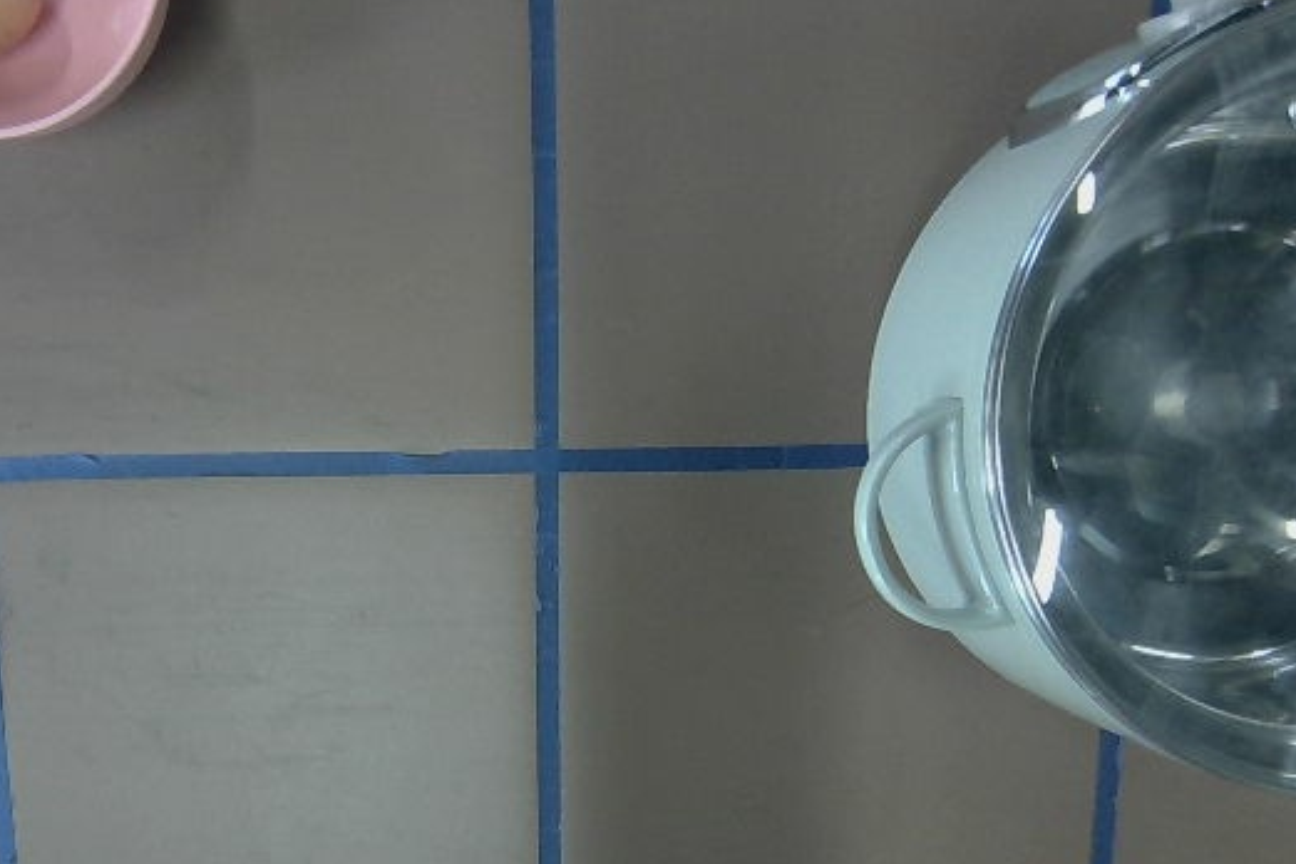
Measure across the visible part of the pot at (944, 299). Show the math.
Real size ≈ 20.8 cm
Edges: (1078, 65), (1078, 716)
Apparent size = 716 − 65 = 651 px
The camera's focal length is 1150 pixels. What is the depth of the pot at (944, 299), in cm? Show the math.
Depth = focal length × real size ÷ apparent size = 1150 × 20.8 ÷ 651 = 36.7 cm
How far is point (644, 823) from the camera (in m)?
0.504
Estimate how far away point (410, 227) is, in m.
0.467
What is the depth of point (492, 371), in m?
0.475
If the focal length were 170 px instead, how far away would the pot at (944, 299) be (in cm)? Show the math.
Depth = focal length × real size ÷ apparent size = 170 × 20.8 ÷ 651 = 5.4 cm
